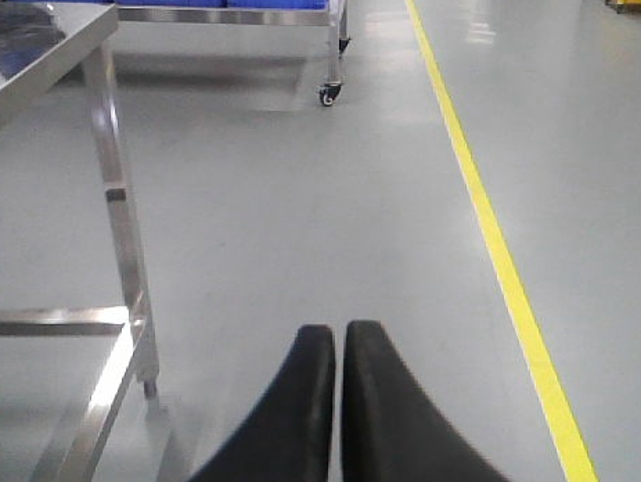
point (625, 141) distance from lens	255 centimetres
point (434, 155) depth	242 centimetres
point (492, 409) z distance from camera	139 centimetres
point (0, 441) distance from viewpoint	134 centimetres
